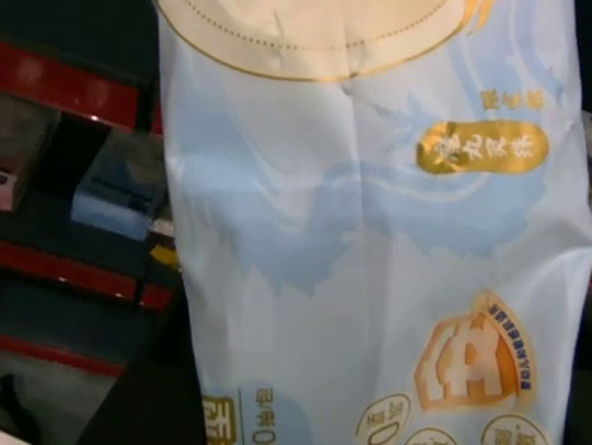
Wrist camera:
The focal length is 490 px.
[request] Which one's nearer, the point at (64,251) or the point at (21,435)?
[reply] Looks like the point at (64,251).
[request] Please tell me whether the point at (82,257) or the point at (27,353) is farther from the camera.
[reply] The farther one is the point at (27,353).
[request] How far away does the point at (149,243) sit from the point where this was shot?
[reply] Close to 796 millimeters.
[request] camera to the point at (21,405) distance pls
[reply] 1070 millimeters, roughly.
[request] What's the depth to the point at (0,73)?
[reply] 423 millimeters or so.
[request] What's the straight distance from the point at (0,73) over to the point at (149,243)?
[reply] It's about 405 millimeters.
